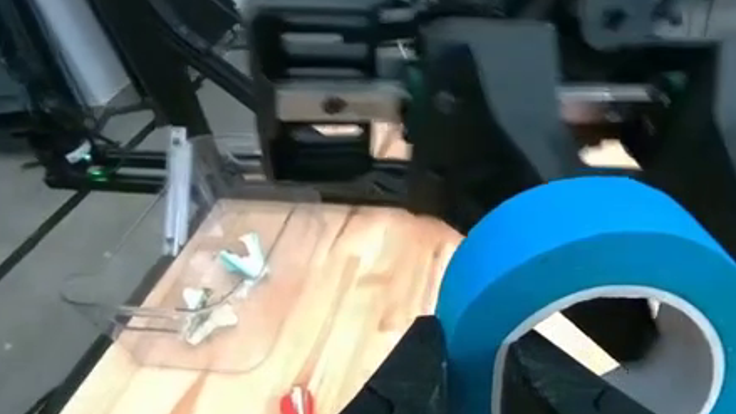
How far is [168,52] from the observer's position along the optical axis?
1.997 feet

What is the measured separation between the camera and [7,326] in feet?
6.19

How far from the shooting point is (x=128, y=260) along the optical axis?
0.64 m

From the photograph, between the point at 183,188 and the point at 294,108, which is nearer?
the point at 294,108

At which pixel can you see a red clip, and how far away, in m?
(297,413), 0.459 m

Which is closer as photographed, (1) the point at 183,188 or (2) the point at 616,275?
(2) the point at 616,275

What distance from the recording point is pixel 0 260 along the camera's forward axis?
217.0cm

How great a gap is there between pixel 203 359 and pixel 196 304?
3.07 inches

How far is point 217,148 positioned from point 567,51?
23.81 inches

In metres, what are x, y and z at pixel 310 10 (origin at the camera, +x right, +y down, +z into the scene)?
(-0.014, -0.049, 0.142)

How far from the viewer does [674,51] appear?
14.8 cm

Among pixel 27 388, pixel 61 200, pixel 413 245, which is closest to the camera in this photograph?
pixel 413 245

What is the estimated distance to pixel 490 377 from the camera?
8.9cm

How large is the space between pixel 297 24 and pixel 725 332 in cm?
11.9

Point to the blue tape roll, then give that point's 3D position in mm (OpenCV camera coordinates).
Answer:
[590,312], at (46, 22, 107)

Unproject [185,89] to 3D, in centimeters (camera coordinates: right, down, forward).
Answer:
(-20.3, -13.1, 64.3)

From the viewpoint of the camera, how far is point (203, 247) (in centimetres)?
67.5

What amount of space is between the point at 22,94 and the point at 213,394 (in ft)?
1.58

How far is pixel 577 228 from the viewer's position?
0.08 meters
